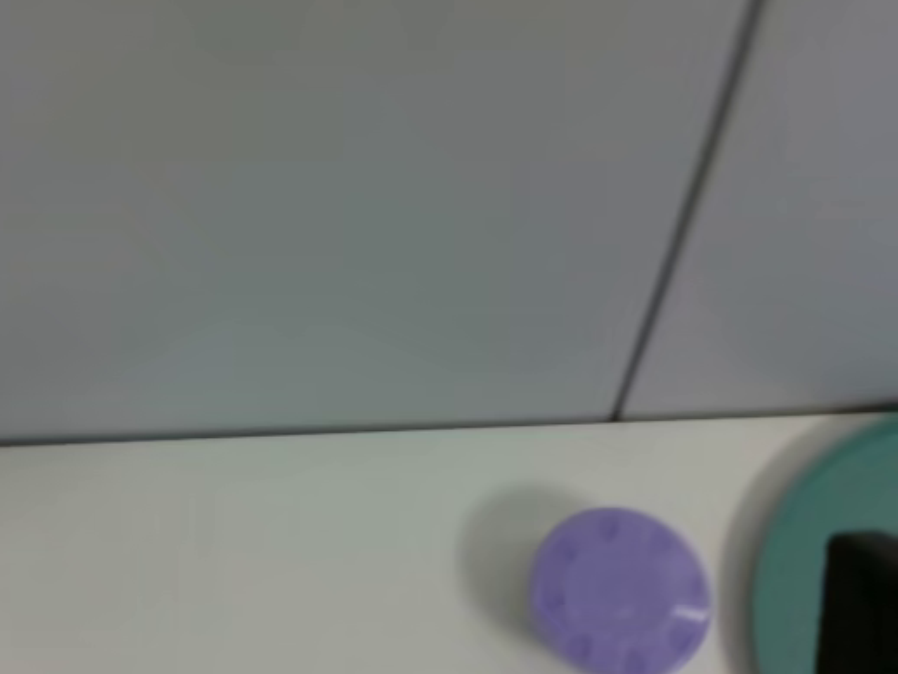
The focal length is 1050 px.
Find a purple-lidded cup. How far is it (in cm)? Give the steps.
Position in the image: (618, 589)
Edges: (531, 595), (709, 595)
Size in pixels = 709 - 531 = 178 px
Physical size ~ 7.2 cm
Distance from the camera = focal length * physical size / size in pixels = 1050 * 7.2 / 178 = 42.5 cm
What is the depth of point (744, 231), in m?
0.363
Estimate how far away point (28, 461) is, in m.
0.528
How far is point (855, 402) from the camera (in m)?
0.516
